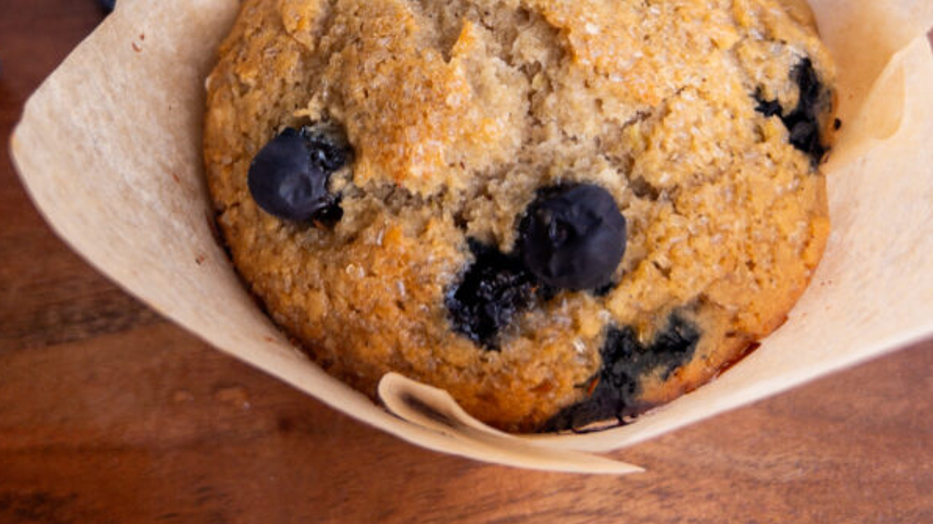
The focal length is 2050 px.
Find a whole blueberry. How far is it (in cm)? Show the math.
Pixel: (572, 236)
Opposite edges: (517, 232), (626, 241)
Size in pixels = √((626 - 517)² + (241 - 232)²) = 109 px
True size ≈ 1.2 cm
Depth = focal length · true size / size in pixels = 2050 · 1.2 / 109 = 22.6 cm
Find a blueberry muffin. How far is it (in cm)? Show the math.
Pixel: (523, 143)
Opposite edges: (210, 108), (821, 175)
Size in pixels = √((821 - 210)² + (175 - 108)²) = 615 px
True size ≈ 7.3 cm
Depth = focal length · true size / size in pixels = 2050 · 7.3 / 615 = 24.3 cm
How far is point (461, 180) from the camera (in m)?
0.24
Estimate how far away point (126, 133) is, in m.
0.25
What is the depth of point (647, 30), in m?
0.25
